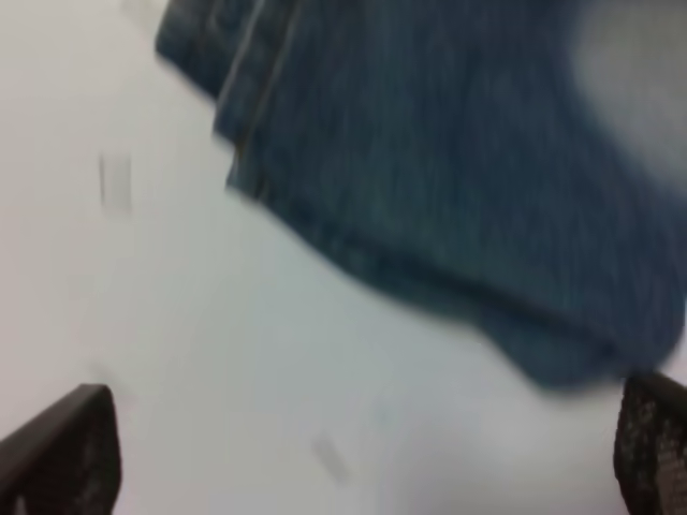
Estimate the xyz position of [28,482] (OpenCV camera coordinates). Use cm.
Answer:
(-4.1, 2.9, 8.5)

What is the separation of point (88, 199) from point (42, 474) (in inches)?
10.21

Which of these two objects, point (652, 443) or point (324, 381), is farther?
point (324, 381)

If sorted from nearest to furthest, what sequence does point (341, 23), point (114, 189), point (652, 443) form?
point (652, 443)
point (341, 23)
point (114, 189)

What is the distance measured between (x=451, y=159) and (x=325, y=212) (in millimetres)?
61

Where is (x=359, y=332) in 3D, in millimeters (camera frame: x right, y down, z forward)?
(7, 37, 333)

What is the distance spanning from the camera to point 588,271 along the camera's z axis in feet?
0.926

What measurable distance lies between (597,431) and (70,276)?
0.280 m

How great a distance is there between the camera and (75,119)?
0.318 m

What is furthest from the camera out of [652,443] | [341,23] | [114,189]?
[114,189]

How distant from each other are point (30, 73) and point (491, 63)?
0.215 m

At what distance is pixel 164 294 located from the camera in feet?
1.093

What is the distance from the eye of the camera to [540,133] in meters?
0.288

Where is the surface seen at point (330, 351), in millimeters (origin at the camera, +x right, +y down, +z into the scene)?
(-8, 47, 335)

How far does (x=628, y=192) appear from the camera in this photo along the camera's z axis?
28.6 centimetres

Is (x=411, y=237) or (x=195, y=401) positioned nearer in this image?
(x=411, y=237)

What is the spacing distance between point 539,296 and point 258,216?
138 millimetres

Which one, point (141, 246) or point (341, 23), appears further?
point (141, 246)

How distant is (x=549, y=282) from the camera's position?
283 millimetres

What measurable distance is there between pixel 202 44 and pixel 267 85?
3.3 centimetres

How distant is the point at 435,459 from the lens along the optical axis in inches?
13.57

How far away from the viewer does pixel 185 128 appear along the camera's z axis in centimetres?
31.6

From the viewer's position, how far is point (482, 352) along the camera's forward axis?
333 mm
